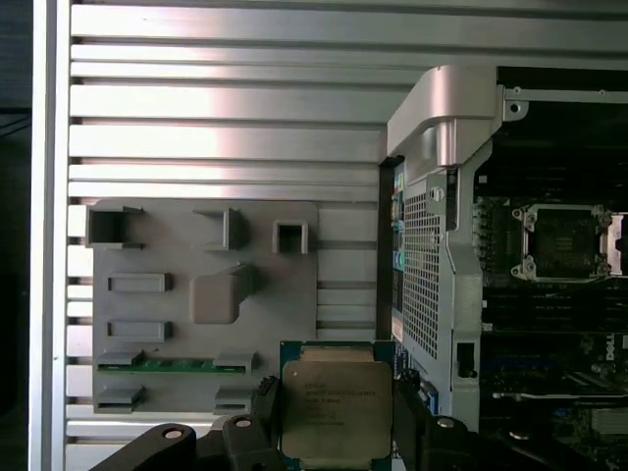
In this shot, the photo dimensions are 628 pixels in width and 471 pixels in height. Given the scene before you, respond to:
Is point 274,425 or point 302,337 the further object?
point 302,337

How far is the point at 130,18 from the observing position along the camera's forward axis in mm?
383

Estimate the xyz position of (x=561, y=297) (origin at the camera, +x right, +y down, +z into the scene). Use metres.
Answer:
(0.240, 0.055, 0.371)

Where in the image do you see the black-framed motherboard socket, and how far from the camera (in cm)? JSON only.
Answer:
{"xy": [568, 242], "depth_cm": 37.0}

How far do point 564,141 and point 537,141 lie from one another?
0.023 metres

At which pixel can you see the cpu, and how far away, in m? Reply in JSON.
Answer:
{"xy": [336, 407], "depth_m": 0.151}

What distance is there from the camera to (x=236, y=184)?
0.386 metres

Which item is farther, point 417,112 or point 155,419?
point 155,419

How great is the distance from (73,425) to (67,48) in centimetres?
37.6

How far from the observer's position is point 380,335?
0.371 metres

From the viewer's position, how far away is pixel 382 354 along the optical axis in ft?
0.543

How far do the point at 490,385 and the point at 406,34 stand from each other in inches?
13.28

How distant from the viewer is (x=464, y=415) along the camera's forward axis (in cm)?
21.9

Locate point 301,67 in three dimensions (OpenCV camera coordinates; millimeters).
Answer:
(-11, -173, 386)

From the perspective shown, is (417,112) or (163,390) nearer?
(417,112)

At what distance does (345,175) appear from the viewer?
38.8cm

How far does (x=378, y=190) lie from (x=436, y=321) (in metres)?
0.174

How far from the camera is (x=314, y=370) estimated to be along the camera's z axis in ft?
0.501

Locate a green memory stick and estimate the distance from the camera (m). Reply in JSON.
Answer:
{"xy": [166, 364], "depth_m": 0.364}

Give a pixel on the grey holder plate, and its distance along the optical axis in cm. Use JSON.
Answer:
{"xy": [196, 314], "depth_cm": 24.1}

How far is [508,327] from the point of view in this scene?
1.216ft
